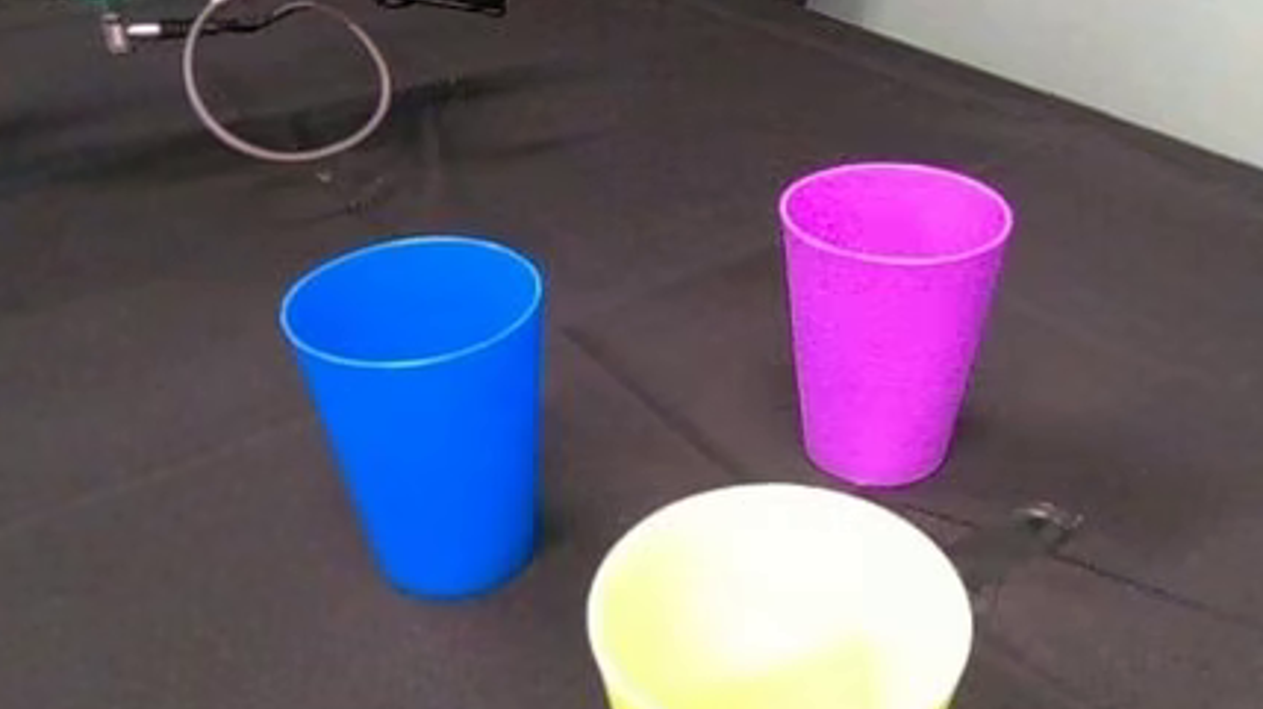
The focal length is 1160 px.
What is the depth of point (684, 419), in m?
0.382
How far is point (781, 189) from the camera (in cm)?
53.0
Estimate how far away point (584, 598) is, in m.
0.313
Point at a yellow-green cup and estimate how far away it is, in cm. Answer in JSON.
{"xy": [781, 631], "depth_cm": 22.5}
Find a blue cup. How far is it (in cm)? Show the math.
Pixel: (416, 336)
Edges: (412, 239), (412, 592)
Size in pixels = 592 - 239 = 353 px
Physical size: about 9.5 cm
Distance from the camera = focal length * physical size / size in pixels = 1160 * 9.5 / 353 = 31.2 cm
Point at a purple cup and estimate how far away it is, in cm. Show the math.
Pixel: (881, 404)
Edges: (897, 163), (897, 483)
Size in pixels = 483 - 163 = 320 px
Physical size: about 9.7 cm
Distance from the camera = focal length * physical size / size in pixels = 1160 * 9.7 / 320 = 35.2 cm
